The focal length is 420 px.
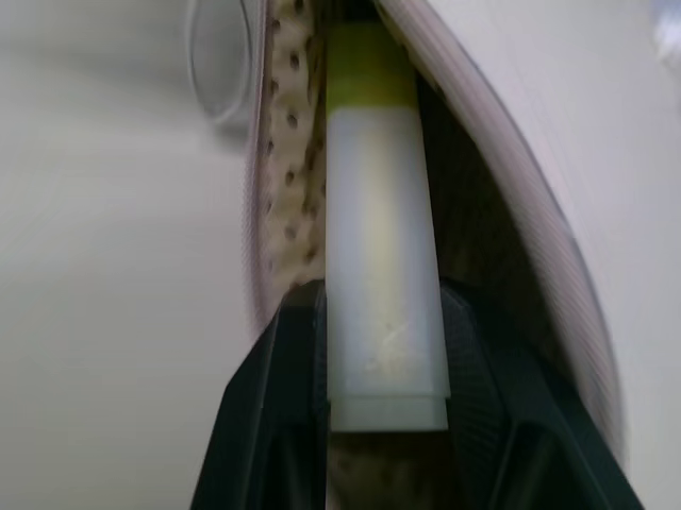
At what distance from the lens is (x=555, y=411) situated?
0.191 feet

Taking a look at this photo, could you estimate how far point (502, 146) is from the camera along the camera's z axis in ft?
0.244

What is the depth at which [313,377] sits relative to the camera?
0.210 ft

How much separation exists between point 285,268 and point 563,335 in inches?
2.38

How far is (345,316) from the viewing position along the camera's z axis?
0.082m

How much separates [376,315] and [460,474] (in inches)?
1.21

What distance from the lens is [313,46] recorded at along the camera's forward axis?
0.097 meters

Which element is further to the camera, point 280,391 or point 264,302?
point 264,302

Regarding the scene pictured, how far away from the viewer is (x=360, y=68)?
9.7 cm

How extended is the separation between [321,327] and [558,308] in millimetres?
39

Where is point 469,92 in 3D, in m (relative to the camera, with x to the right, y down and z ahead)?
(0.025, -0.030, 0.078)

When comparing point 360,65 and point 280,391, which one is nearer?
point 280,391

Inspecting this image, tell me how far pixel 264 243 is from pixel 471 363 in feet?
0.195

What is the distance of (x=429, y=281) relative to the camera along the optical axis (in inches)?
3.24

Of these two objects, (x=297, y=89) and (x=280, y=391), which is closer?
(x=280, y=391)

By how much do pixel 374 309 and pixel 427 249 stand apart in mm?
17

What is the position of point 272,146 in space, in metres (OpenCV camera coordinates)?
(-0.015, -0.027, 0.104)

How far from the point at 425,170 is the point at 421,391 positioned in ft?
0.154

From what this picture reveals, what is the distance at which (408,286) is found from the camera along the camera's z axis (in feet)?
0.269

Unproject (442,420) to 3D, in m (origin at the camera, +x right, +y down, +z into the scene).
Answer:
(0.019, 0.030, 0.075)

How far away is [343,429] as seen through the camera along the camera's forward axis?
7.7cm
